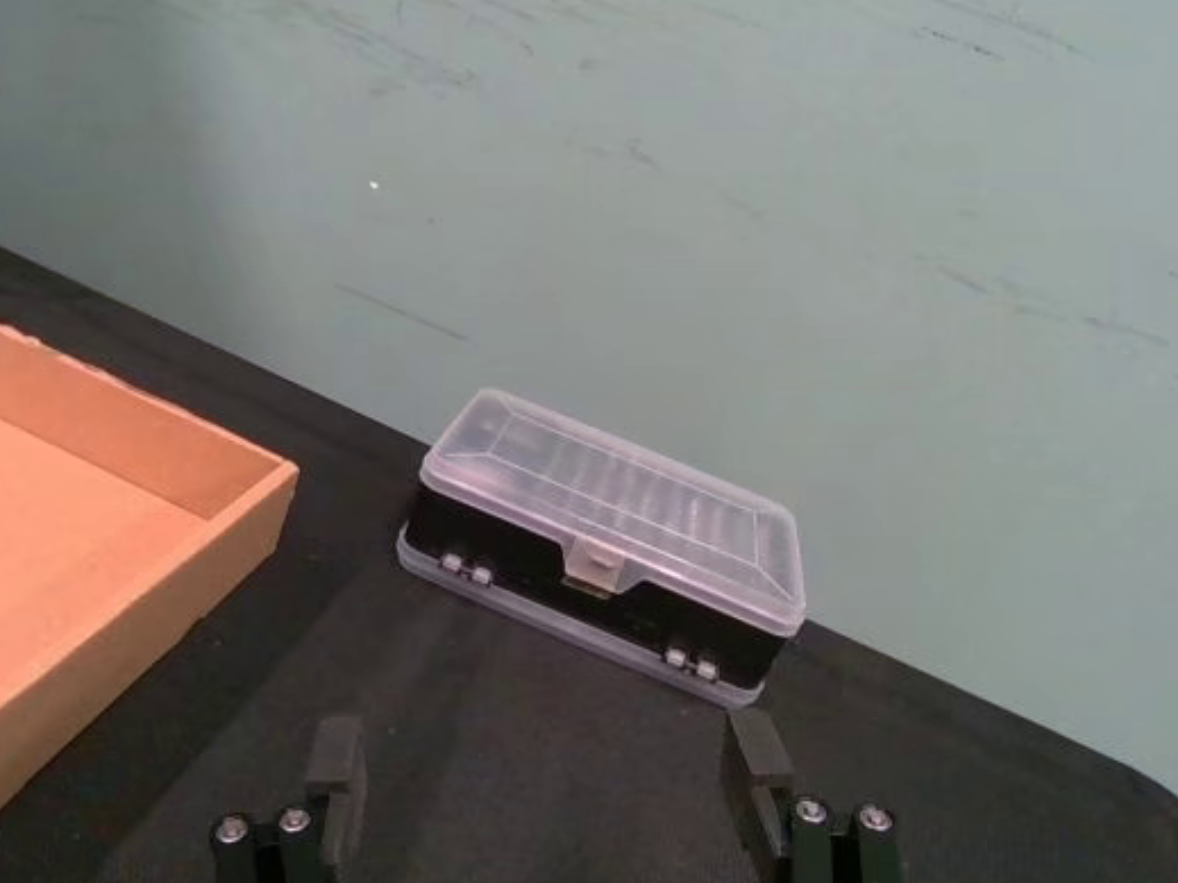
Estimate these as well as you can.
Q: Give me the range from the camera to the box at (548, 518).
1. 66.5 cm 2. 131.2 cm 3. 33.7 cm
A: 3.
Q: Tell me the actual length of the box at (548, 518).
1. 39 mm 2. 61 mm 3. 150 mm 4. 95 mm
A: 3.
